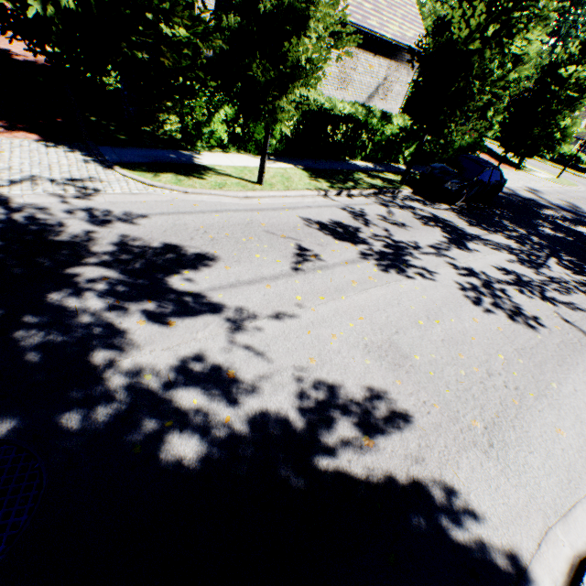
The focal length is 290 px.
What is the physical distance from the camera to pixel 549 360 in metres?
5.74

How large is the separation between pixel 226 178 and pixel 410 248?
572cm

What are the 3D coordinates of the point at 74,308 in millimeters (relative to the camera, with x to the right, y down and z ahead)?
(-3051, 211, 4094)

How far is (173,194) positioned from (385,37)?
1476cm

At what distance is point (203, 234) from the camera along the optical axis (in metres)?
6.26

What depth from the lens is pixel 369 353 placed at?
15.6ft

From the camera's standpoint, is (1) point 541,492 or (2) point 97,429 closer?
(2) point 97,429

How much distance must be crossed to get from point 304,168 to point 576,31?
385 ft

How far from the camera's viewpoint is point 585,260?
10977mm

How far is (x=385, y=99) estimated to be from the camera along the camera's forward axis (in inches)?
680

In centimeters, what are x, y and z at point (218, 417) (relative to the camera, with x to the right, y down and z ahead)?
(-87, 145, 343)

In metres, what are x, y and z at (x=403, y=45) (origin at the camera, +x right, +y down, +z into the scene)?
(5.82, -13.06, 15.45)

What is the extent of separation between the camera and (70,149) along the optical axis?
25.8ft

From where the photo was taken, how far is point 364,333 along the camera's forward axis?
201 inches

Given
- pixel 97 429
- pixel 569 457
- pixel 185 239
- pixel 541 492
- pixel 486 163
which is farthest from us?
pixel 486 163

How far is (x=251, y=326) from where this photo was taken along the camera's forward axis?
4605 millimetres

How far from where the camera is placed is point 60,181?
6.48 meters

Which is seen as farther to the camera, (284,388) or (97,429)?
(284,388)

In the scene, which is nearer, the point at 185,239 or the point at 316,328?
the point at 316,328

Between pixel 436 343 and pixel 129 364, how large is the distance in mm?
4939

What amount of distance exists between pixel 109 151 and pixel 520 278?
39.9ft

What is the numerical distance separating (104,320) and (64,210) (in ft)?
10.5

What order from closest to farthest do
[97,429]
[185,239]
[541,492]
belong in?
1. [97,429]
2. [541,492]
3. [185,239]
